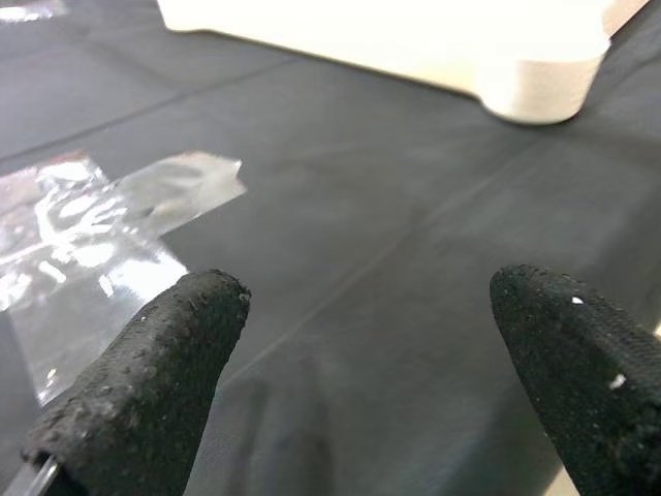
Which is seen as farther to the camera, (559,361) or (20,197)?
(20,197)

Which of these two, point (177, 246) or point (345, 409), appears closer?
point (345, 409)

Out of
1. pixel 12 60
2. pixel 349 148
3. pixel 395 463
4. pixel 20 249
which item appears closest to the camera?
pixel 395 463

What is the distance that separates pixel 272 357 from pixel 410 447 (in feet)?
0.174

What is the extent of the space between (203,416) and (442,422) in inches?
3.03

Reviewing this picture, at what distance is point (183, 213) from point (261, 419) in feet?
0.369

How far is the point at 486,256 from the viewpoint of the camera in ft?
0.561

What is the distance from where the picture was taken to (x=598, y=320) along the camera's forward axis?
0.070m

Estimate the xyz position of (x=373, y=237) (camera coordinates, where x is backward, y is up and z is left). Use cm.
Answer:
(-18.3, 0.6, -1.8)

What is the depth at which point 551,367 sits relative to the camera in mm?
78

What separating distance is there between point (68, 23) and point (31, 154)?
32.2cm

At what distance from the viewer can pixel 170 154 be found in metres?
0.240

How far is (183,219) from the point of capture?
19.6cm

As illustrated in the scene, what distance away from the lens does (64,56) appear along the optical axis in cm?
38.6

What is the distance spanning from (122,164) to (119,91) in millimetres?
118

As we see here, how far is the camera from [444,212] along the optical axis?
0.628ft

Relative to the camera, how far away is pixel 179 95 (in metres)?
0.302

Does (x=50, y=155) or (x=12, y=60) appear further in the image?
(x=12, y=60)

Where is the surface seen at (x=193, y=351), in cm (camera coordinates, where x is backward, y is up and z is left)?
(-7.2, -1.7, 2.4)

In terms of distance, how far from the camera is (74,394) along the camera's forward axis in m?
0.056

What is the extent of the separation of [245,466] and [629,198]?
20.0 centimetres

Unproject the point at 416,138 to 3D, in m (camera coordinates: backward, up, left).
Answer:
(-0.238, 0.064, -0.048)

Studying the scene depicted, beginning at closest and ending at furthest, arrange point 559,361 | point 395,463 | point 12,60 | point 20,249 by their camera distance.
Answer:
point 559,361
point 395,463
point 20,249
point 12,60
